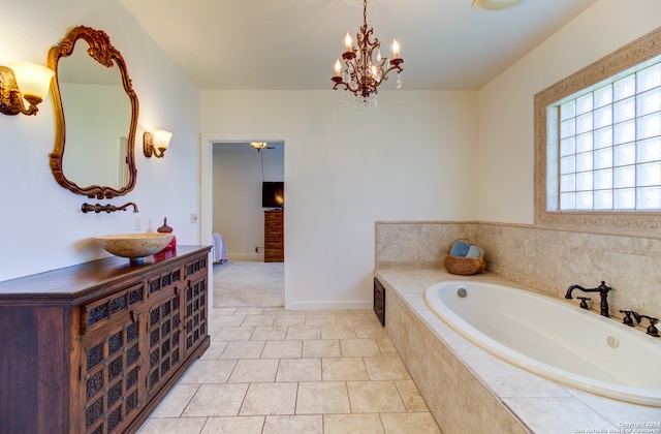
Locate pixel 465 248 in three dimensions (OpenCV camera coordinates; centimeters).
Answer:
(152, 35, 325)

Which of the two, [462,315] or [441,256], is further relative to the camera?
[441,256]

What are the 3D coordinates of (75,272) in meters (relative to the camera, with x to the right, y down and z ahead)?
(-1.28, 0.28, 1.45)

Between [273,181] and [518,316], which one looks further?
[273,181]

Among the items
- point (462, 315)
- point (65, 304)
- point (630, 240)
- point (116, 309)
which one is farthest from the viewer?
point (462, 315)

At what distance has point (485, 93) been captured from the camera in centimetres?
333

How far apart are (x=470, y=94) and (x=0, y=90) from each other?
3.92 meters

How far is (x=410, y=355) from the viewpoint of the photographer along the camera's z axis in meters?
2.10

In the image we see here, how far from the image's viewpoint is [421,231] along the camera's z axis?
137 inches

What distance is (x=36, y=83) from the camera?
1267mm

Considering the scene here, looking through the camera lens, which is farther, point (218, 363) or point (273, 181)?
point (273, 181)

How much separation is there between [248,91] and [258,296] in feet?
8.65

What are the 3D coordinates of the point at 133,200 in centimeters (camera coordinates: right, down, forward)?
(-145, -12, 213)

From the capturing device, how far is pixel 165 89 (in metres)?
2.63

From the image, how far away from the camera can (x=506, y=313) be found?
8.07 feet

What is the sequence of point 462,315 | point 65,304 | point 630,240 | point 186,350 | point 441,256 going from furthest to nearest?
1. point 441,256
2. point 462,315
3. point 186,350
4. point 630,240
5. point 65,304

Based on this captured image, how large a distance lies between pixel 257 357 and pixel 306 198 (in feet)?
5.74

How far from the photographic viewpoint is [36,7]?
1380 millimetres

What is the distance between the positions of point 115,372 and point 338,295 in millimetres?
2390

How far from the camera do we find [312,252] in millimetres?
3457

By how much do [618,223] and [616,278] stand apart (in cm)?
35

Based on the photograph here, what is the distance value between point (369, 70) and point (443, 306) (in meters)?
1.67

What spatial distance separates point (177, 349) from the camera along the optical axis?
2.01 meters
